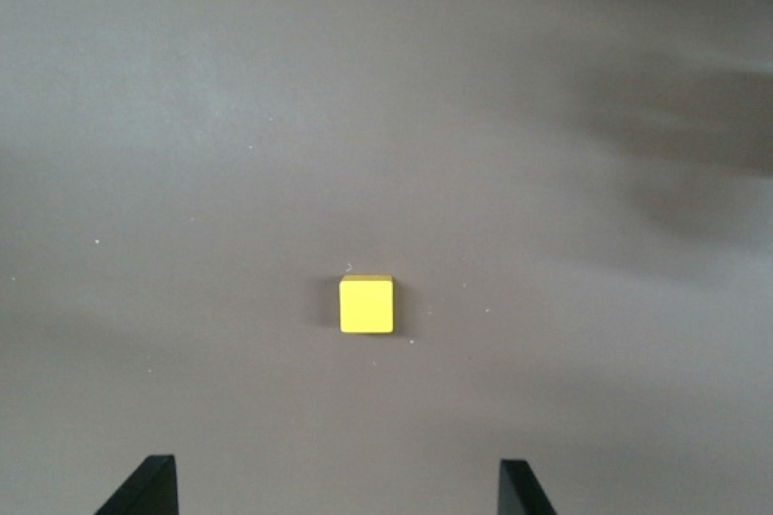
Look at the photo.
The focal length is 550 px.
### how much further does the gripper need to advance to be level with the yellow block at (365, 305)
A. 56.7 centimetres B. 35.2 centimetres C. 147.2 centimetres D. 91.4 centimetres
B

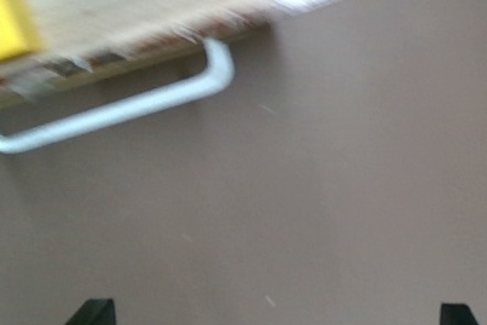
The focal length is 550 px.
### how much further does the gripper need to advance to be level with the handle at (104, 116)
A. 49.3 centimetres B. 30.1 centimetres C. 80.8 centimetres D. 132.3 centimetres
B

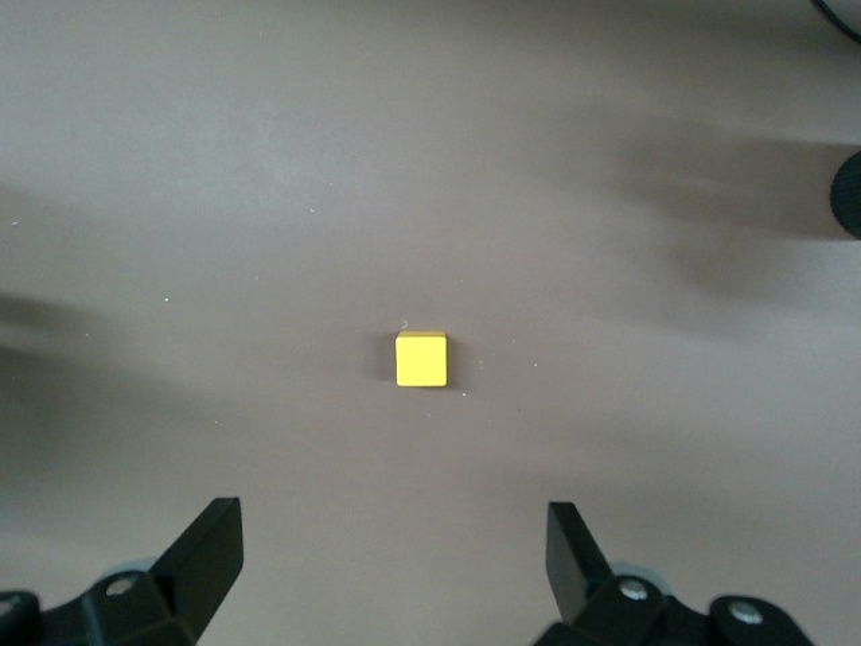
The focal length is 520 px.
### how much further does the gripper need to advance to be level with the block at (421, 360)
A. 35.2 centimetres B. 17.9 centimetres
A

